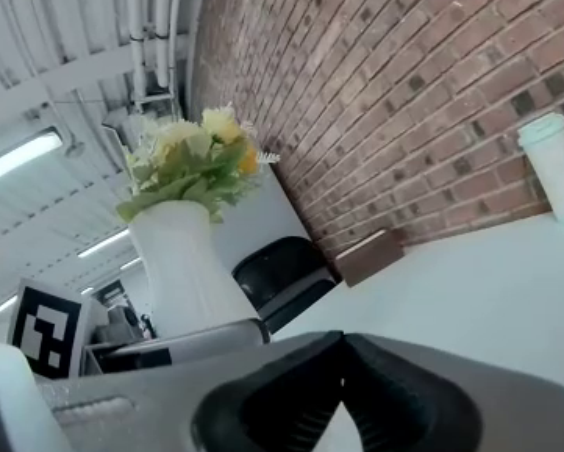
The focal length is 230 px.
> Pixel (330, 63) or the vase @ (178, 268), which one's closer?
The vase @ (178, 268).
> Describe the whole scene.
The view is tilted and shows a white tabletop in a room with a brick wall and a white ceiling with pipes and long lights. A vase of flowers stands near a black chair, and a block with a black and white marker is off to the left. Dark gripper fingers fill the bottom of the view.
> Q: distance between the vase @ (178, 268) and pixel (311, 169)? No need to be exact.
87 cm.
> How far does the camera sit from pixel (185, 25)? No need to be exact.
151 cm.
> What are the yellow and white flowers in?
The flowers are in a white vase.
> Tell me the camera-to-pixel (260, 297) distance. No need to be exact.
94 cm.
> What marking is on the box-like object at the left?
A black and white square marker pattern
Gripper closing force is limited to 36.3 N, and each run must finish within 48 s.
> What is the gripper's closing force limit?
36.3 N
